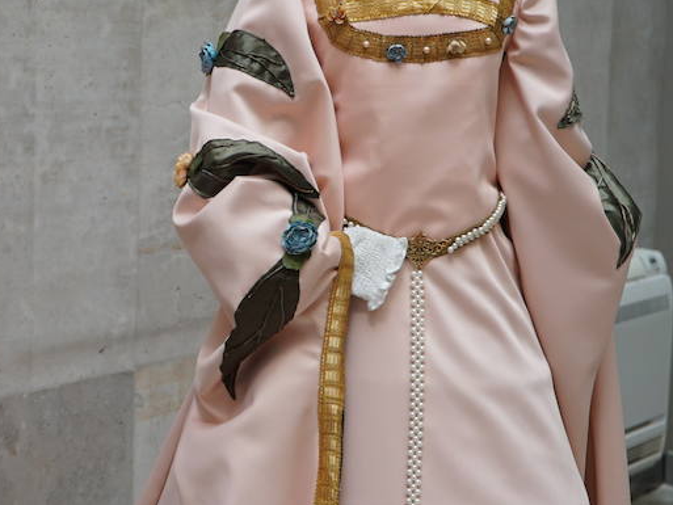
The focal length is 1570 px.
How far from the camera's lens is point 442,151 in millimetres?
2210

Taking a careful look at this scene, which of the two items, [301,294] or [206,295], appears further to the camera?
[206,295]

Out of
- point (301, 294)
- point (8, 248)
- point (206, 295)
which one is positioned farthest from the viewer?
point (206, 295)

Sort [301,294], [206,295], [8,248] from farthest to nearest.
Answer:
[206,295] > [8,248] > [301,294]

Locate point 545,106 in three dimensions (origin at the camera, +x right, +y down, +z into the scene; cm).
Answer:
(30, -21, 230)

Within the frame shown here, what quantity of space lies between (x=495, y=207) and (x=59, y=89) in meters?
0.99

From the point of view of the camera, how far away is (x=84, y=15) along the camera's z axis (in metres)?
2.93

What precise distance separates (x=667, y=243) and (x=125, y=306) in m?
2.29

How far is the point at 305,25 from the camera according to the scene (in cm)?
216

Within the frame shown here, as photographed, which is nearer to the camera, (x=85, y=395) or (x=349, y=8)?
(x=349, y=8)

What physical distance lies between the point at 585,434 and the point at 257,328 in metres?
0.61

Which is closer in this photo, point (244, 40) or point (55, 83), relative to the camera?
point (244, 40)

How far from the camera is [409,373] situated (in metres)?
2.15

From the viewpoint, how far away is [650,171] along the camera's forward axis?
16.0ft

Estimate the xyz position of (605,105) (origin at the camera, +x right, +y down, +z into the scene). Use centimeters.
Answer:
(76, -42, 457)

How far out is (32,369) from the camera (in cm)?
290

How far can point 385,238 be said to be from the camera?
2164mm

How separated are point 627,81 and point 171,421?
2046mm

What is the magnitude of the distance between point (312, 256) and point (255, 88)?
0.26 metres

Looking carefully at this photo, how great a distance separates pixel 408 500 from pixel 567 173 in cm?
53

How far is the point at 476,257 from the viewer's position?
2249 mm

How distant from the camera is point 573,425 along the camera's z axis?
7.81 ft

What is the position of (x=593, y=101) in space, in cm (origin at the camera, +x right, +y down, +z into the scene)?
(72, -42, 452)
